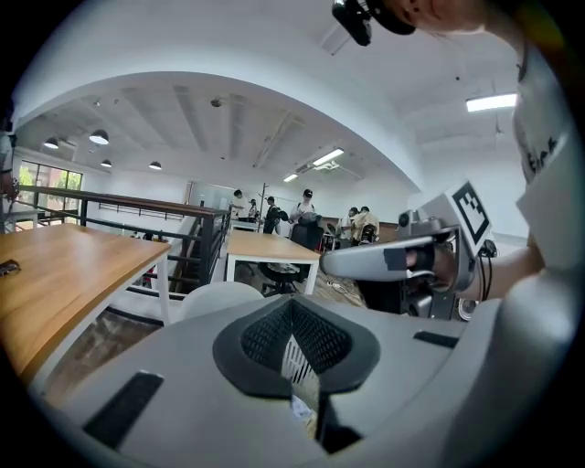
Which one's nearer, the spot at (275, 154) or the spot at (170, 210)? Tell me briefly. That would be the spot at (170, 210).
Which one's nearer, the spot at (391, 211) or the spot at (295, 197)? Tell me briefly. That would be the spot at (391, 211).
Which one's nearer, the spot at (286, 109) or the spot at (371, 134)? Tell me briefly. That would be the spot at (286, 109).
